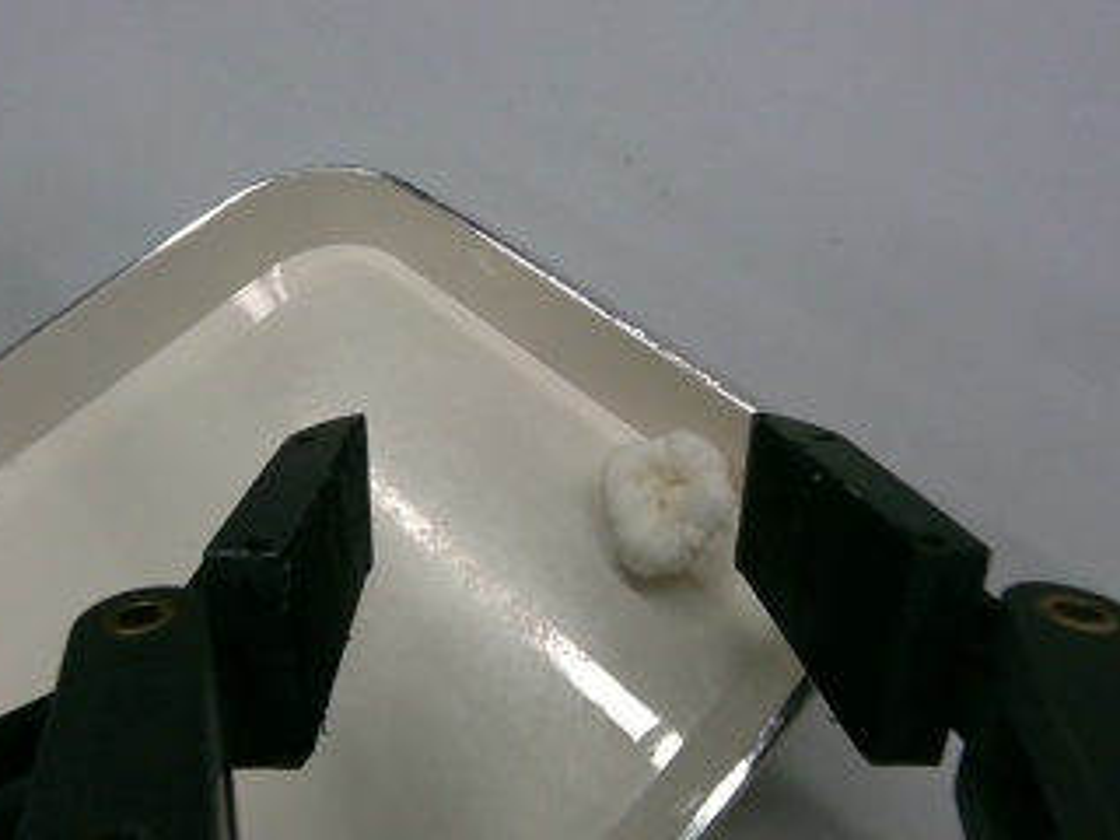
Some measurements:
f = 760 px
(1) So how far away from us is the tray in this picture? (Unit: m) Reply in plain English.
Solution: It's 0.118m away.
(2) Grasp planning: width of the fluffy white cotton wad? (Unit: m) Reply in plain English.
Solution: Probably around 0.019m.
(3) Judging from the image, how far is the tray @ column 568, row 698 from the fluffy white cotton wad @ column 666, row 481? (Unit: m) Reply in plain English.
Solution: 0.037m
